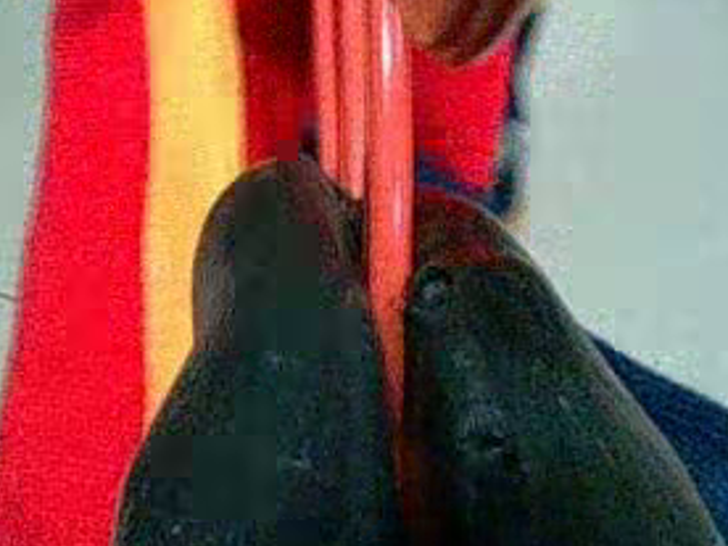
Prompt: I'm checking: the surface at [402, 172] further than 0.03 m from the camera?
Response: Yes

Prompt: Find the depth of the surface at [407, 476]. Measure in m. No need to be exact. Reply in plain English.
Response: Estimated at 0.07 m.

Prompt: What's the depth to the surface at [199, 91]? Measure in m. No need to be exact. Reply in plain English.
Response: About 0.15 m from the camera.

